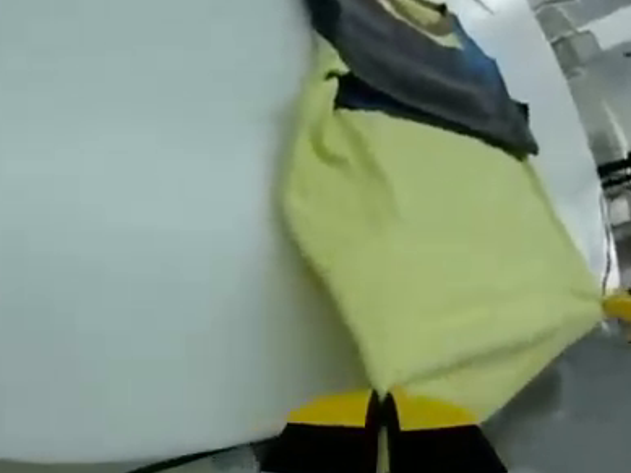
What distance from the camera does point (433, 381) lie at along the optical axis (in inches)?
6.71

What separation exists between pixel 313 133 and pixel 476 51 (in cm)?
31.6

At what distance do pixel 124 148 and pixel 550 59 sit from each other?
1020 millimetres

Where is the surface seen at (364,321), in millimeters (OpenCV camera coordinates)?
(25, 44, 175)

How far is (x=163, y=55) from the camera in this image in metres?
0.166

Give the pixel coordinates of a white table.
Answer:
(73, 156)

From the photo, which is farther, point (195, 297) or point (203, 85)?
point (203, 85)

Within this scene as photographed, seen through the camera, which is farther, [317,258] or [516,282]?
[516,282]

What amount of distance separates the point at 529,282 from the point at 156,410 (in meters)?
0.287

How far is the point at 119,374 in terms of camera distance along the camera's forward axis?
0.411ft

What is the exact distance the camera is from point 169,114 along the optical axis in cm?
16.4

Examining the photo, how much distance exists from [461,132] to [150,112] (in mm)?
256

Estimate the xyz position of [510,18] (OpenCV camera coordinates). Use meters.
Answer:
(0.411, -0.506, 0.570)

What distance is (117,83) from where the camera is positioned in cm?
15.0

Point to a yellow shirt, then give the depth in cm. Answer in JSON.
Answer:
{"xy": [430, 229], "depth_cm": 21.5}

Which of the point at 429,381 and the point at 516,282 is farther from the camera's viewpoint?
the point at 516,282

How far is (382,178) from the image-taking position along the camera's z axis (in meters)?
0.209

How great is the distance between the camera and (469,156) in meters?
0.277

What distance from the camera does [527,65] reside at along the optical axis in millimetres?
522
